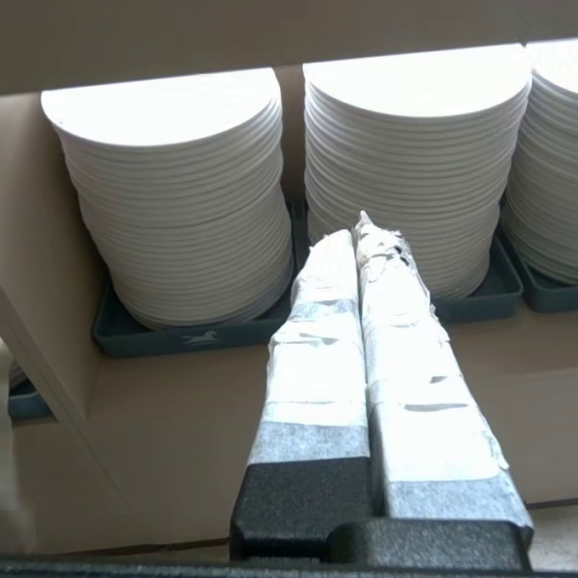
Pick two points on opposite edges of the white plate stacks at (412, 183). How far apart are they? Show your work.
True size ≈ 22.3 cm
Edge pixels: (305, 183), (506, 183)
Apparent size = 506 - 305 = 201 px
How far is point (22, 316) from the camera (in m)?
0.505
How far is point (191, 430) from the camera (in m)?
0.633
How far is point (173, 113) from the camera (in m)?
0.529
